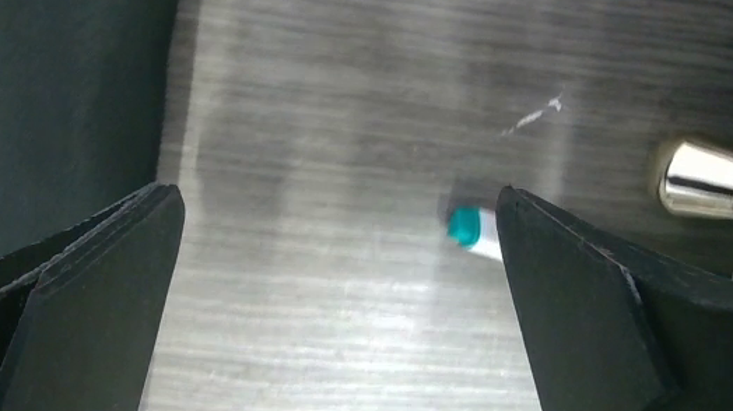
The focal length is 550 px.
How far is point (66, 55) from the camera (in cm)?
14.8
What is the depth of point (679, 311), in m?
0.07
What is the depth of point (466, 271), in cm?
18.0
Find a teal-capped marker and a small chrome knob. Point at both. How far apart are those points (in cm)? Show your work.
Teal-capped marker: pixel (472, 227), depth ≈ 16.7 cm
Small chrome knob: pixel (700, 179), depth ≈ 16.0 cm
Offset in the image plane ≈ 6.7 cm
Depth offset = 16.7 - 16.0 = 0.7 cm
Straight-line distance = √(offset in the image plane² + depth offset²) = √(6.7² + 0.7²) = 6.7 cm
